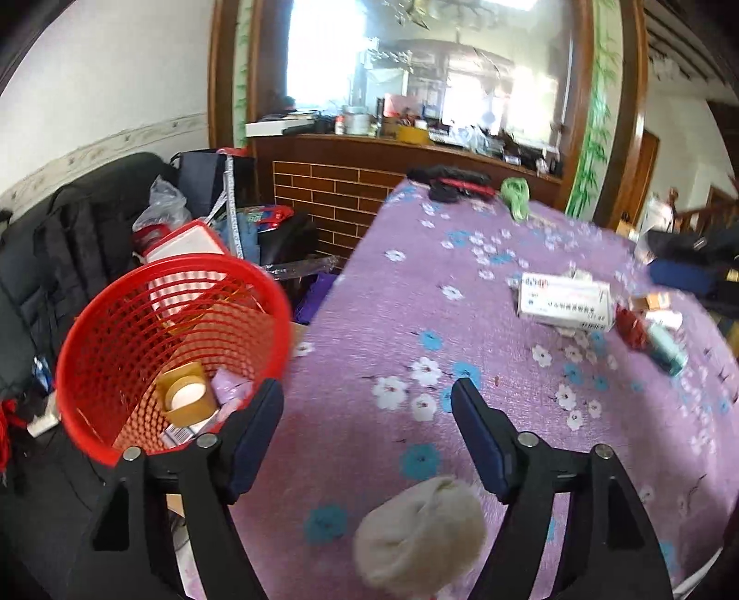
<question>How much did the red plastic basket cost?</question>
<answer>Can't tell from the photo.</answer>
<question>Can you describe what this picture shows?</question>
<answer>Two black gripper fingers reach over a flowered cloth with a crumpled whitish item on it, beside a red mesh basket in a cluttered room with a large wood-framed mirror.</answer>
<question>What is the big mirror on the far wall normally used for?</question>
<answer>Seeing reflections.</answer>
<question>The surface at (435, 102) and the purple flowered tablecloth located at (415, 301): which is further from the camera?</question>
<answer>the surface at (435, 102)</answer>
